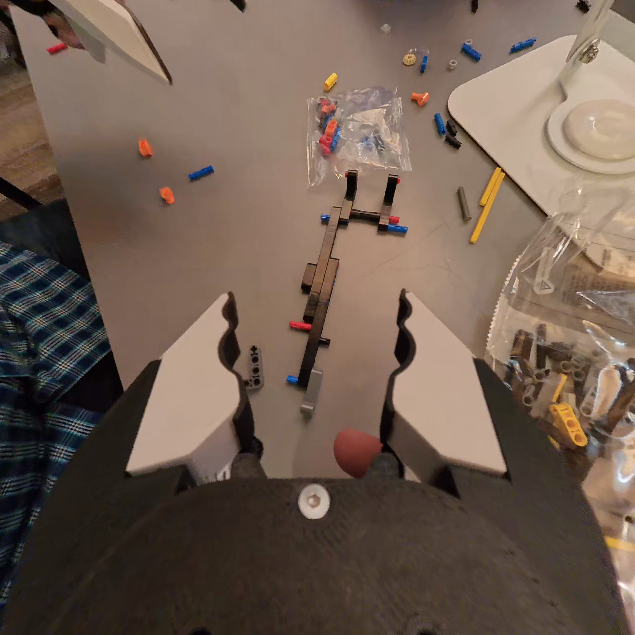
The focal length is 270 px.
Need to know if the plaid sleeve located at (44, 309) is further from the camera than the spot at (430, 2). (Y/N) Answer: N
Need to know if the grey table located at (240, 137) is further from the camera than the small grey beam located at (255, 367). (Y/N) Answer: Y
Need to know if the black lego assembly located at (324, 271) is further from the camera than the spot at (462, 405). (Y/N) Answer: Y
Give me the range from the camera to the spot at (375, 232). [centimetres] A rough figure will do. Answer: Close to 22 centimetres.
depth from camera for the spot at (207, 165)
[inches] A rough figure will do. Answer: The depth is 10 inches.
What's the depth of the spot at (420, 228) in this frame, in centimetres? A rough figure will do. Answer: I'd estimate 22 centimetres.
